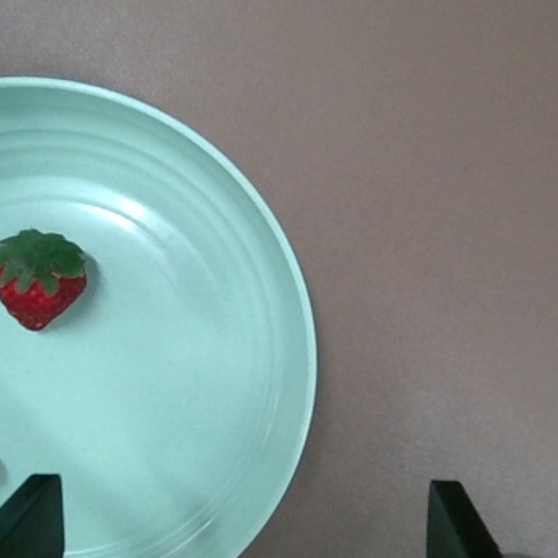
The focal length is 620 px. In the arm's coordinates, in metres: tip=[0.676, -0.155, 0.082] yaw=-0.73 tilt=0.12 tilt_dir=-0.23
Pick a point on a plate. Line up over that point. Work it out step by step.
Plate: at (234, 291)
Going straight down, the gripper lands at: (238, 438)
Error right in the picture ~ 0.000 m
Error up in the picture ~ 0.056 m
Picture right, in the arm's axes = (cos(yaw), sin(yaw)) = (cos(-0.73), sin(-0.73)) = (0.745, -0.667)
Picture up, in the arm's axes = (-sin(yaw), cos(yaw)) = (0.667, 0.745)
Move = error right * picture right + error up * picture up = 0.000 * (0.745, -0.667) + 0.056 * (0.667, 0.745) = (0.037, 0.042) m
Goal = tip + move = (0.676, -0.155) + (0.037, 0.042) = (0.713, -0.113) m
Distance to move = sqrt(0.037**2 + 0.042**2) = 0.056 m
Lined up before the move (within 0.02 m)? 0.056 >= 0.02, so no
